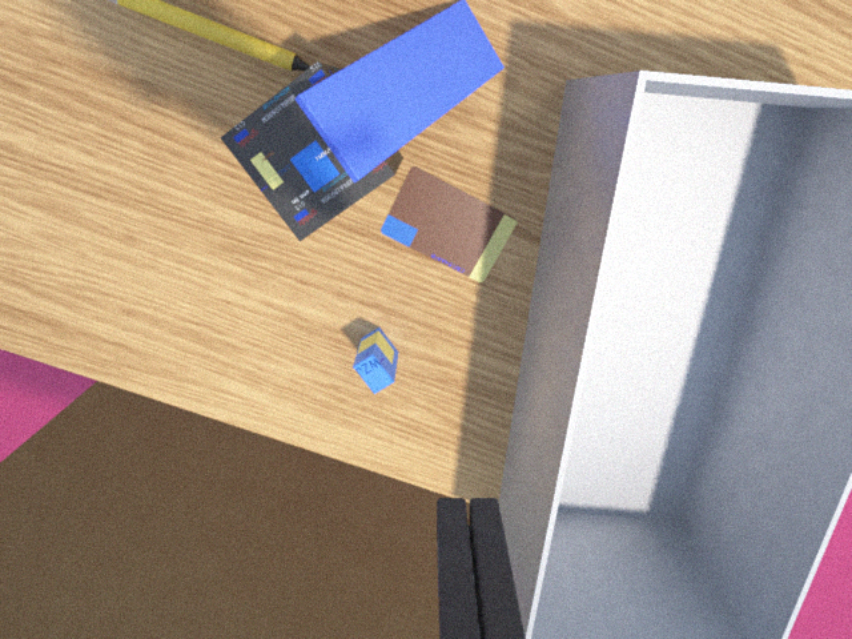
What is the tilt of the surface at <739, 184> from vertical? 90 deg
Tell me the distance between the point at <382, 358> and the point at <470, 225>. 116 millimeters
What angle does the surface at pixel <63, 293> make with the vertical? 90 deg
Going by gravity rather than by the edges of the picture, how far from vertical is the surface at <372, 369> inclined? 89 deg
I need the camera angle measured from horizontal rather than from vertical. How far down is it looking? 69 deg
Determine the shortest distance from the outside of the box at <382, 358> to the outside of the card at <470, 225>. 67 millimeters
